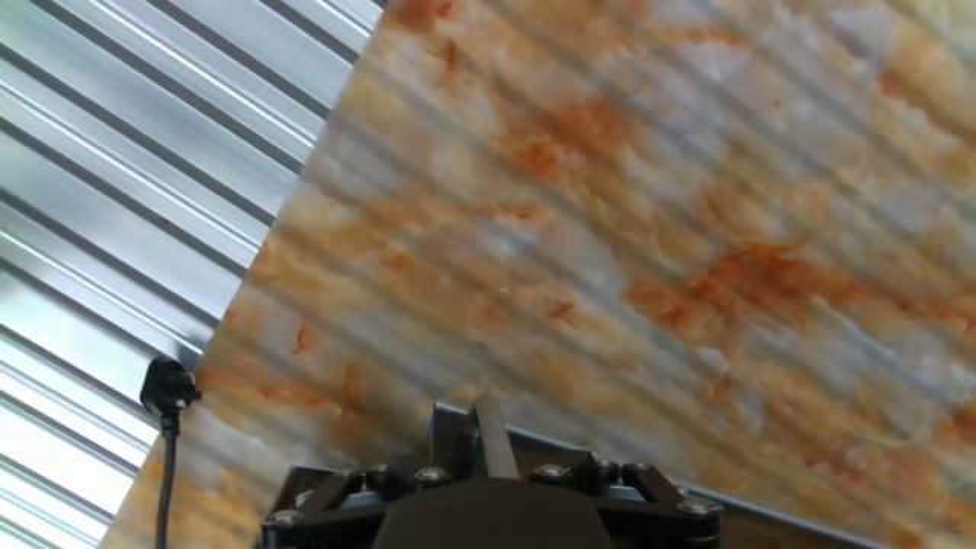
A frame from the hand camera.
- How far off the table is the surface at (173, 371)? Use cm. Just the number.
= 2.3
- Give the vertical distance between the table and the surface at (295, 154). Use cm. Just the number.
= 0.0
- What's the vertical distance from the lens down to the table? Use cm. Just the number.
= 47.5
